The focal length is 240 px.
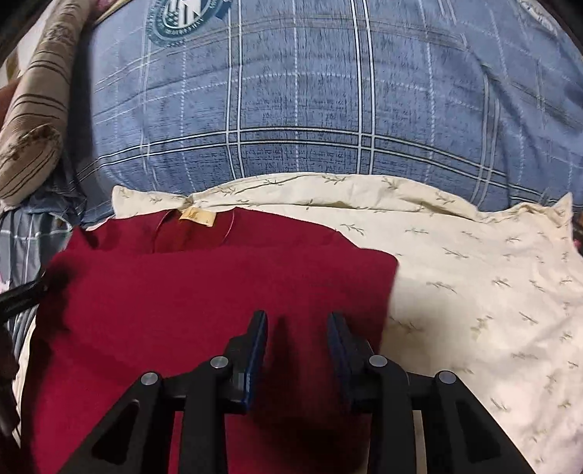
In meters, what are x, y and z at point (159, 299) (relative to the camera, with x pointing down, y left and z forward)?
(0.044, 0.097, 0.151)

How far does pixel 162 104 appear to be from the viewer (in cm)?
26.7

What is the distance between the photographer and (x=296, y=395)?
0.336 ft

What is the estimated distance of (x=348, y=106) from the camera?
0.761 feet

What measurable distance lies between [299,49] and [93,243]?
35.9 centimetres

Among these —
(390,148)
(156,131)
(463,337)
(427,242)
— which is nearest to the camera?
(463,337)

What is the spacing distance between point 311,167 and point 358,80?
122 mm

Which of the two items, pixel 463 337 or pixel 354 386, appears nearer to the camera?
pixel 354 386

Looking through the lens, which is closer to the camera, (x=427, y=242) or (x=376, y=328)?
(x=376, y=328)

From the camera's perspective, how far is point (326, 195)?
0.882ft

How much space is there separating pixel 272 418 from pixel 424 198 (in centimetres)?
26.7

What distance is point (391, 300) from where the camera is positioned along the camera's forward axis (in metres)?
0.165

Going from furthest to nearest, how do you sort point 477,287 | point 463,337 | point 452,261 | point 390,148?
point 390,148 → point 452,261 → point 477,287 → point 463,337

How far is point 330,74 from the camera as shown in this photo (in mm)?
222

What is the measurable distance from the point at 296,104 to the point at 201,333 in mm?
247

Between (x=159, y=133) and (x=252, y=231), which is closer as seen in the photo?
(x=252, y=231)

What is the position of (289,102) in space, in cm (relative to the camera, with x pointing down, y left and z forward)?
(-15.6, 0.2, 24.4)

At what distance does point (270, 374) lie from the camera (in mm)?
111

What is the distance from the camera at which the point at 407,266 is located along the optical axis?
0.190m

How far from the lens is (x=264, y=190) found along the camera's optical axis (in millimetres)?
282

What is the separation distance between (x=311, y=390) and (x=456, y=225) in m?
0.233

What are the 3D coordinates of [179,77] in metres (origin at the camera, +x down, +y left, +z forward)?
(-0.226, 0.156, 0.249)

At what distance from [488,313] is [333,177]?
0.217m
